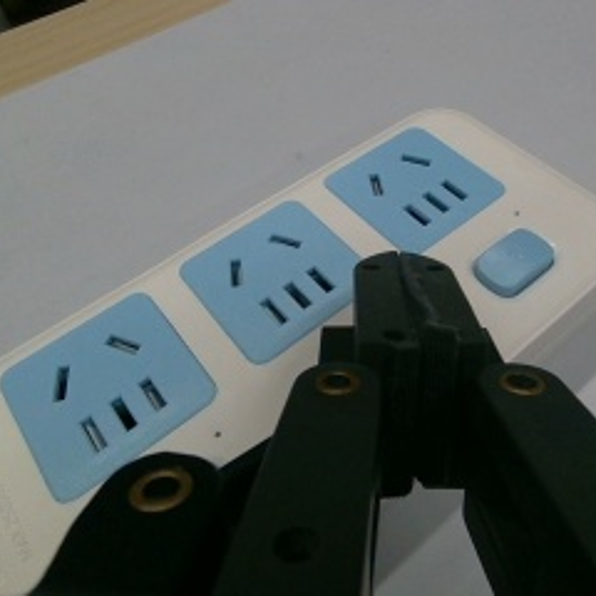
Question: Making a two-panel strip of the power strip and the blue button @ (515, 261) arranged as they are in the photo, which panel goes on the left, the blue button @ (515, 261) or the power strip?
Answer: the power strip

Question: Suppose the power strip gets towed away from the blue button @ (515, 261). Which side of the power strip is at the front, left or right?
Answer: left

